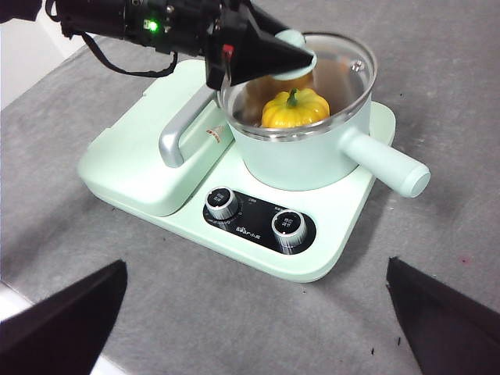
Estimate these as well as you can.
(1) How far in front of the tool tip does the yellow-orange ribbed pumpkin sit along the gripper's axis, ignoring sideways offset? I need it in cm.
Solution: About 29.9 cm
(2) How far do I need to slide sideways to line up with the yellow-orange ribbed pumpkin? I need it in cm.
Solution: Right: 4.3 cm
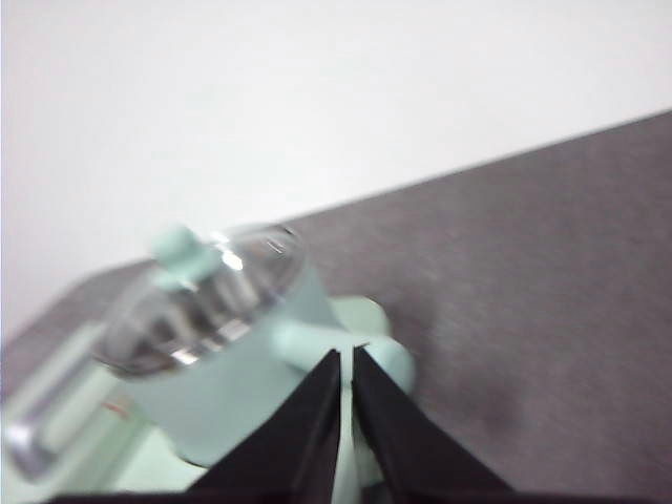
(3) How far in front of the tool tip does the lid at (x=205, y=299) sit along the gripper's axis, ignoring sideways offset? I need it in cm.
Solution: About 18.2 cm
(4) How far do I need to slide sideways to line up with the lid at (x=205, y=299)? I need it in cm.
Solution: Left: 9.4 cm
